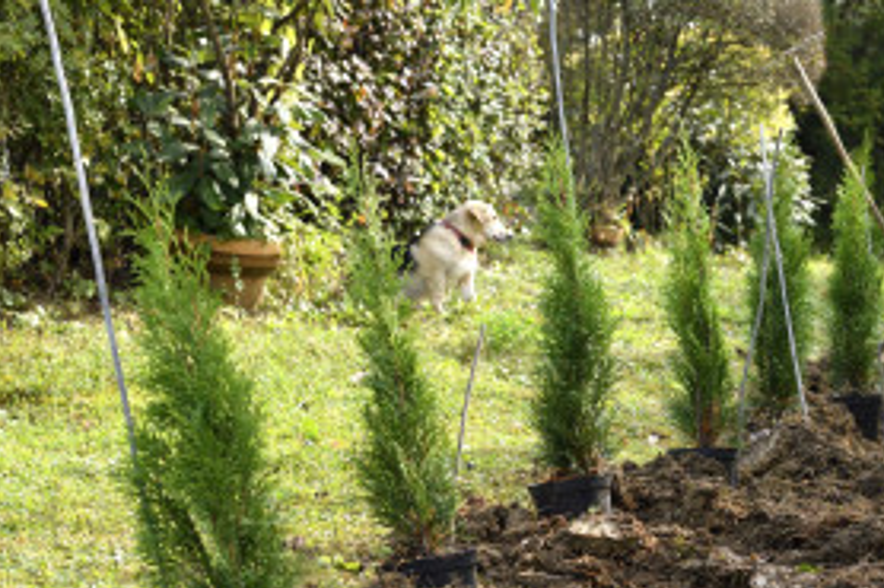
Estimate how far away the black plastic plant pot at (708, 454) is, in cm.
619.1
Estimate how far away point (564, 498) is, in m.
5.410
